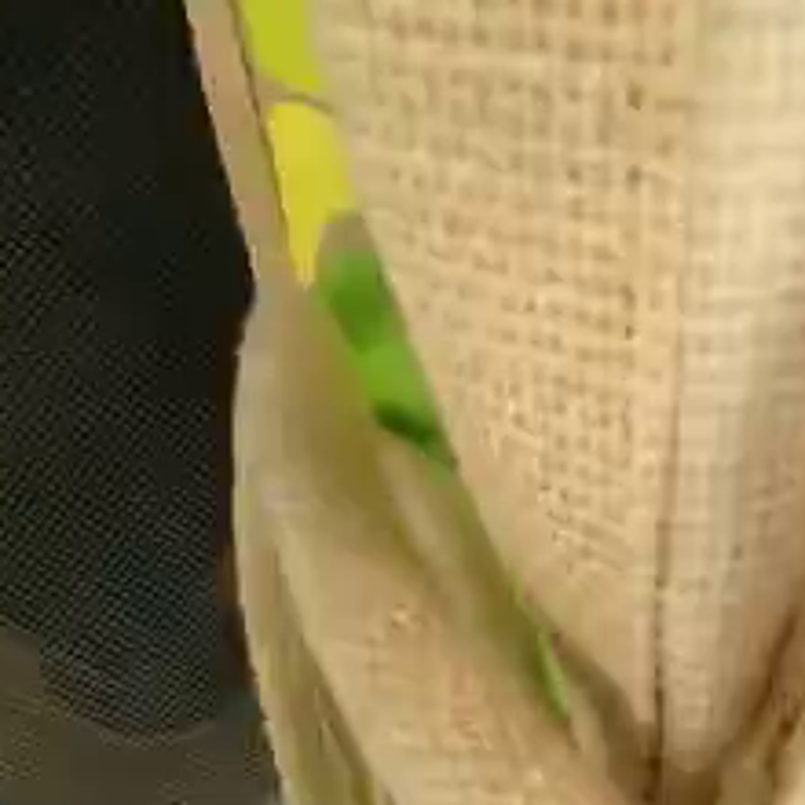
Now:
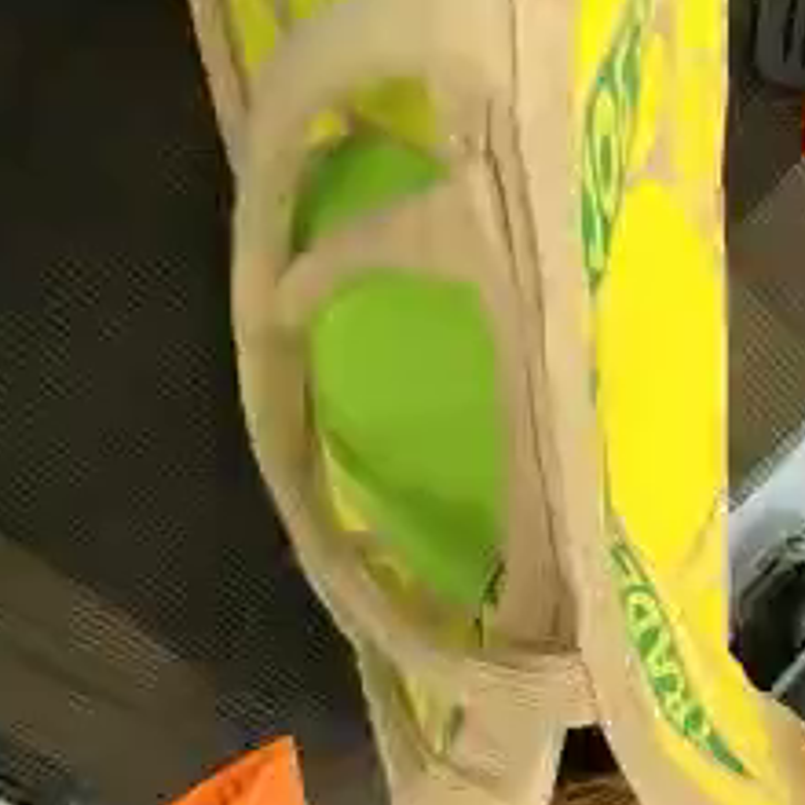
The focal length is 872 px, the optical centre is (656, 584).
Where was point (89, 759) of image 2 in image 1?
out of view
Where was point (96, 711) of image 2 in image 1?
out of view
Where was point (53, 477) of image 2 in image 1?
out of view
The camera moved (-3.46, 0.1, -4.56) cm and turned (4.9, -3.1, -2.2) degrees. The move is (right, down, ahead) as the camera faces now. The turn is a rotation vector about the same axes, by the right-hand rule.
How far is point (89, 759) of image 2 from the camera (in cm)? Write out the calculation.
Match in image 1: out of view, so can't triangulate
Depth by eye ≈ 46.4 cm
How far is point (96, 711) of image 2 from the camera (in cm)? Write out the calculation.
Match in image 1: out of view, so can't triangulate
Depth by eye ≈ 45.9 cm
